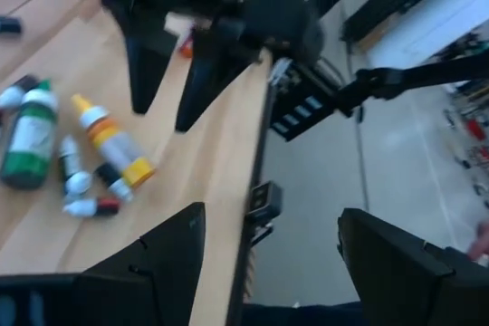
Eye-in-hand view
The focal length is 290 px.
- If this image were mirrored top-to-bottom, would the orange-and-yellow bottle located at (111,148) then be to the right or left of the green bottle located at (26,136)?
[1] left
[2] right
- 2
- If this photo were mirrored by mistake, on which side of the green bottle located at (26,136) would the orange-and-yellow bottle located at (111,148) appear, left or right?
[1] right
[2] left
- 2
